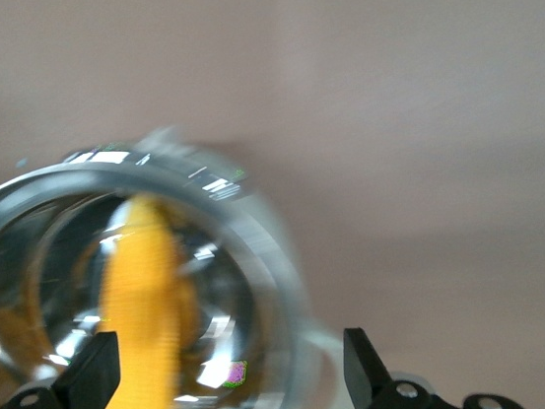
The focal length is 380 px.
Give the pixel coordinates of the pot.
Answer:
(266,244)

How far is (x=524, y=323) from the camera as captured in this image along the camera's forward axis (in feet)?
1.22

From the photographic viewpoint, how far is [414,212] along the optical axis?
13.85 inches

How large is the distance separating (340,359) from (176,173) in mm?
248

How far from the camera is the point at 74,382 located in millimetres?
113

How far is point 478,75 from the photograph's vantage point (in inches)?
13.15

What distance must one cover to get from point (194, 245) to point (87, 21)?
21.8cm

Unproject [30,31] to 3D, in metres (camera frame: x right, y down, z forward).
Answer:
(-0.211, -0.151, 0.319)

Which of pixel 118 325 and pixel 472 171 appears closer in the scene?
pixel 118 325

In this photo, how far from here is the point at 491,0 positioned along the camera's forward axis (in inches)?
12.77

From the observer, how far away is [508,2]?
32.5 cm

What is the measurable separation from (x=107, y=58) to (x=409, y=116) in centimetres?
26.9

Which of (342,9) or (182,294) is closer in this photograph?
(182,294)

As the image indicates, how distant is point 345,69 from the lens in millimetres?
330

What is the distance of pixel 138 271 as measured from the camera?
25.6 cm

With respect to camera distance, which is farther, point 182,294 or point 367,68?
point 367,68

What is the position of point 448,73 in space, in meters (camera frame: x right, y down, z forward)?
(0.153, -0.114, 0.333)

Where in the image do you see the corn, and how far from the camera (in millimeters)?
(138,299), 254 millimeters

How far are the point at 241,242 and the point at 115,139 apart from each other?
16.6cm
